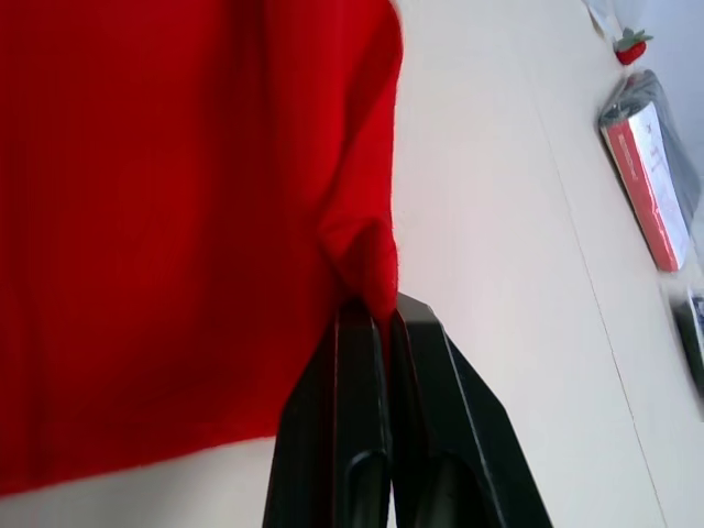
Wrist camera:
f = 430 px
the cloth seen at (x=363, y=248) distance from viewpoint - 8.5 centimeters
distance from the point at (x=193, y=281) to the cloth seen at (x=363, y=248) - 5.6 centimeters
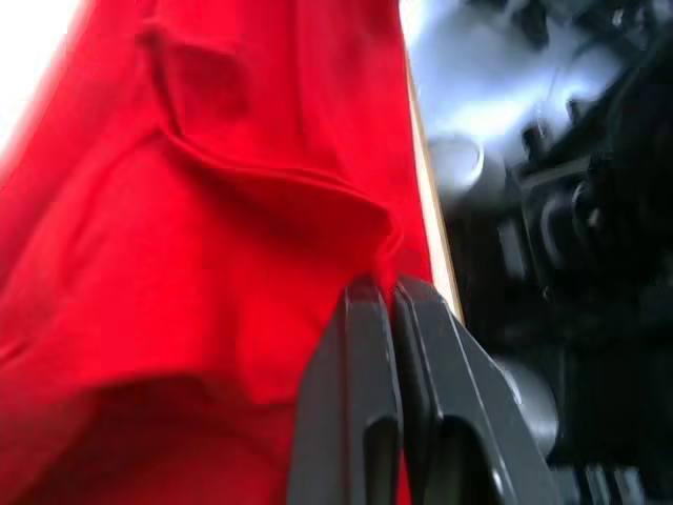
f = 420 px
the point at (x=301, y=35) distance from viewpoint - 18.0 centimeters
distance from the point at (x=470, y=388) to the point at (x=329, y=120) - 12.4 centimeters
